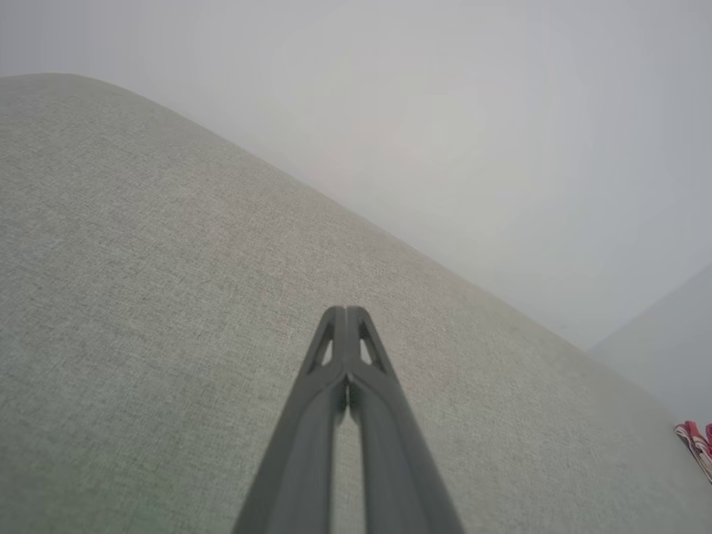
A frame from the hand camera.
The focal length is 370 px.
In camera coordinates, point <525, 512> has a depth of 0.233 m.
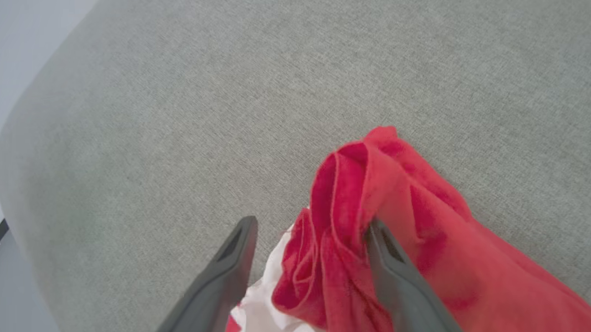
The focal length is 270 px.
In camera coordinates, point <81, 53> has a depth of 0.321 m.
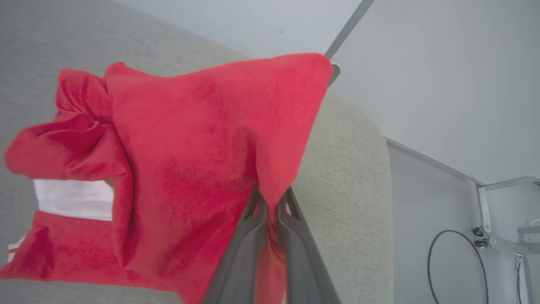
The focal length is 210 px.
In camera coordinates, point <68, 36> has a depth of 0.214 m.
